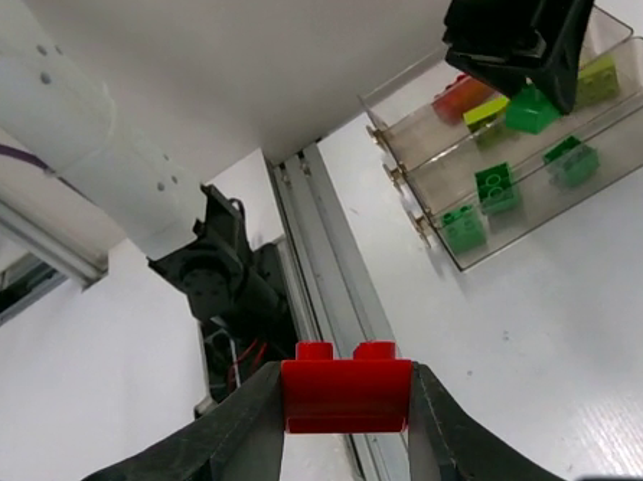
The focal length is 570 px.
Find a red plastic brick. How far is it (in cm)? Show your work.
Position in the image: (332, 395)
Edge pixels: (346, 360), (346, 432)
Size in the image = 432 − 360 = 72 px
True size ≈ 1.9 cm
Distance from the camera = focal length × true size ÷ size in the image = 570 × 1.9 ÷ 72 = 15.0 cm
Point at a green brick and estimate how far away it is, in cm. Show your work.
Position in the image: (573, 160)
Edge pixels: (553, 175), (592, 148)
Size in the image = √((592 − 553)² + (175 − 148)²) = 47 px
True size ≈ 3.6 cm
Distance from the camera = focal length × true size ÷ size in the image = 570 × 3.6 ÷ 47 = 43.7 cm
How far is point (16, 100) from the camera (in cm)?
34.2
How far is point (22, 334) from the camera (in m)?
0.814
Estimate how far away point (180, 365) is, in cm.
60.6
